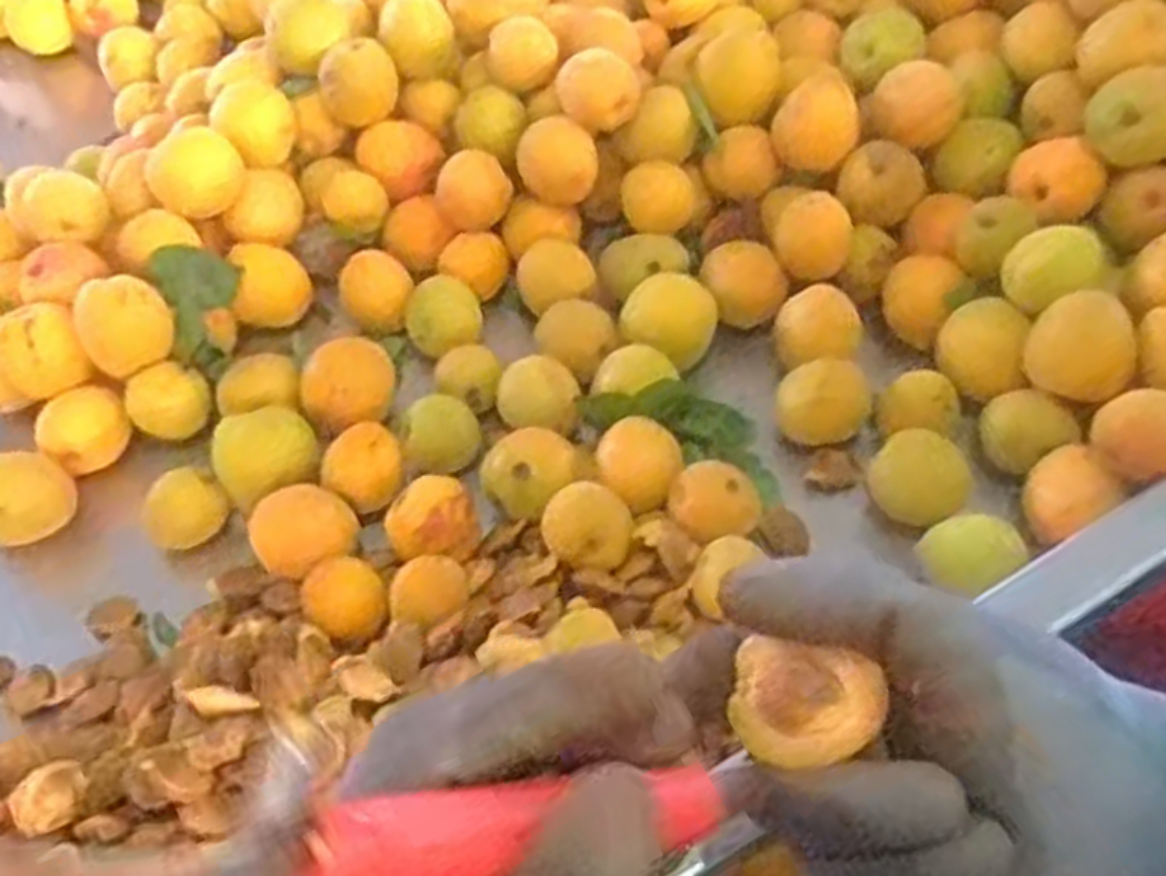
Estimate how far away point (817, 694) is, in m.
0.276
